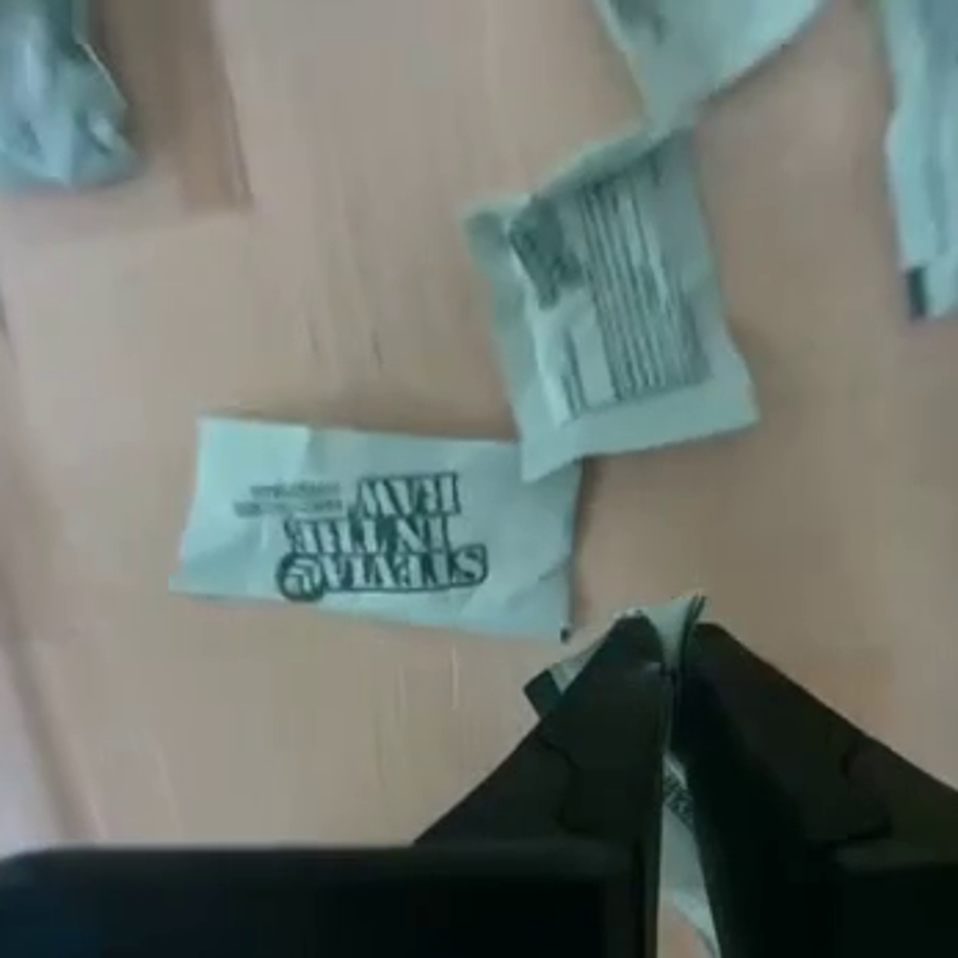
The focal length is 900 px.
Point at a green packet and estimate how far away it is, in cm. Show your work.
Position in the image: (382, 525)
Edges: (194, 498), (571, 547)
Apparent size = √((571 - 194)² + (547 - 498)²) = 380 px
Actual size ≈ 6.0 cm
Depth = focal length × actual size / apparent size = 900 × 6.0 / 380 = 14.2 cm
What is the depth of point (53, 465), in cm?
14.3
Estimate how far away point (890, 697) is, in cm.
14.2
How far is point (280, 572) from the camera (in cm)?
14.0
